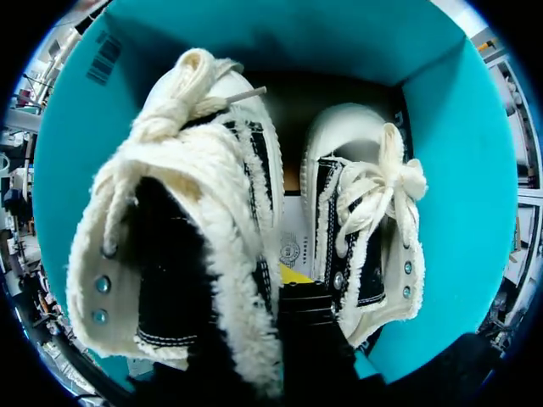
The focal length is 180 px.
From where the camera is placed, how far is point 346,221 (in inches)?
3.77

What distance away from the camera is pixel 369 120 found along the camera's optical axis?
0.117m

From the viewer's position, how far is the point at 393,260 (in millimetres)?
114

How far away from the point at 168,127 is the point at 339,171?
0.339 ft

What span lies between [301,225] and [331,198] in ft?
0.234

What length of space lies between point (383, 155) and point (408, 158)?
3.61 inches

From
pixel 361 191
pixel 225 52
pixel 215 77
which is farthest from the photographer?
pixel 225 52

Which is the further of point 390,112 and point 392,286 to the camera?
point 390,112

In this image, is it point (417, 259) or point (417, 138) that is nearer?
point (417, 259)

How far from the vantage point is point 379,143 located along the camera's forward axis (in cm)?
11.4

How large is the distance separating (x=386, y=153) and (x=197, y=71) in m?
0.129

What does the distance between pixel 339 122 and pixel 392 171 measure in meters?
0.057

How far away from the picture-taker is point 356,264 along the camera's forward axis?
0.086 metres

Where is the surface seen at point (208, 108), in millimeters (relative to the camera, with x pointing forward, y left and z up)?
(72, 31, 44)

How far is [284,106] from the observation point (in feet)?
0.555

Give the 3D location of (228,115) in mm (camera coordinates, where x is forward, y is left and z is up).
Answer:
(77, 22, 42)

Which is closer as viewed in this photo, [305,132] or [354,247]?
[354,247]

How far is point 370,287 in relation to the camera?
9.7 cm

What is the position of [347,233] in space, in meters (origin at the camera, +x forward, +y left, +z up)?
(0.094, -0.042, -0.018)

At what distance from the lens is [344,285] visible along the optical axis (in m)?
0.088

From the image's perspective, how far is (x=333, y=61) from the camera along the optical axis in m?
0.132

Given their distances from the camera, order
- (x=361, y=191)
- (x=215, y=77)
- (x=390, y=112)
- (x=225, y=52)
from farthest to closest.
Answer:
(x=390, y=112), (x=225, y=52), (x=361, y=191), (x=215, y=77)

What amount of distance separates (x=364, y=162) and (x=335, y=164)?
2.1 centimetres
